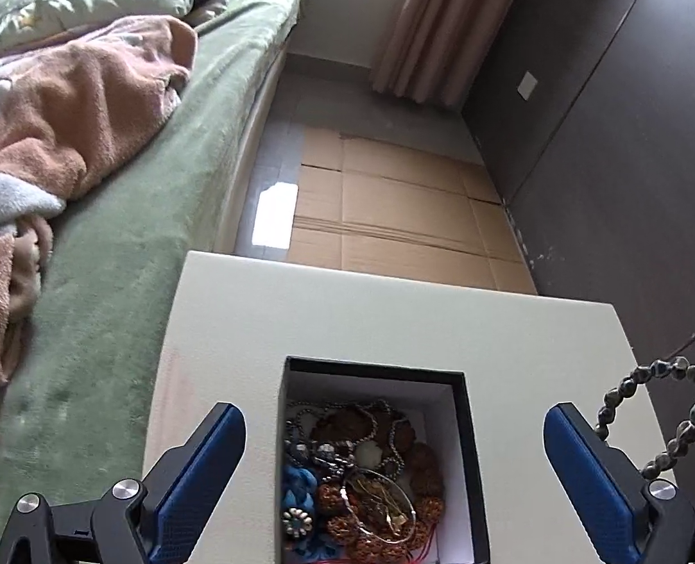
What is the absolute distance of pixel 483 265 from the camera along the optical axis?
1.051 meters

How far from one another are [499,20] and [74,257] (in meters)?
1.646

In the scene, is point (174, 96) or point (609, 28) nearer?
point (174, 96)

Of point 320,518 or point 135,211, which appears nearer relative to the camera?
point 320,518

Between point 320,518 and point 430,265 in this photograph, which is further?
point 430,265

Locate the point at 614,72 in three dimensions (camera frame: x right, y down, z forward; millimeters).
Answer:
(672, -561, 746)

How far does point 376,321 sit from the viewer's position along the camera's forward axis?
30.3cm

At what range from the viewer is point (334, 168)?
1.175m

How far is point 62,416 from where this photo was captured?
0.196 m

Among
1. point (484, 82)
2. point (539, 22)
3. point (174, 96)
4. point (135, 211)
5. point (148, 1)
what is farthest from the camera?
point (484, 82)

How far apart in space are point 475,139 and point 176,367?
1.570 meters

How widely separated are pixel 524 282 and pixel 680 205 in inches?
20.69

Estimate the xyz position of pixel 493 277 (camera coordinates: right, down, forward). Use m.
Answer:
(0.396, -0.013, 1.026)

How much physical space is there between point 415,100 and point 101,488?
5.497 feet

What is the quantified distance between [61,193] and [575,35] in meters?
1.309

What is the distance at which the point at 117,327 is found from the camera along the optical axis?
0.248 metres

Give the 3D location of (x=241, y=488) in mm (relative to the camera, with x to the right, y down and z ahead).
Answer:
(-65, 120, 204)

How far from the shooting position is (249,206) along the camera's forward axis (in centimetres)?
99.6

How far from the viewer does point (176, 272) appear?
0.974ft

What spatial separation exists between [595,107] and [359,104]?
3.065 ft

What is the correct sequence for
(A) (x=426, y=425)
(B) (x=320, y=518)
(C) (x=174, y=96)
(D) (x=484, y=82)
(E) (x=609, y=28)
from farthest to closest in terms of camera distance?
(D) (x=484, y=82) > (E) (x=609, y=28) > (C) (x=174, y=96) > (A) (x=426, y=425) > (B) (x=320, y=518)

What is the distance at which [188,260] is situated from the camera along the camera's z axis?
296 millimetres

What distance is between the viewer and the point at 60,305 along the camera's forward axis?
0.241 m
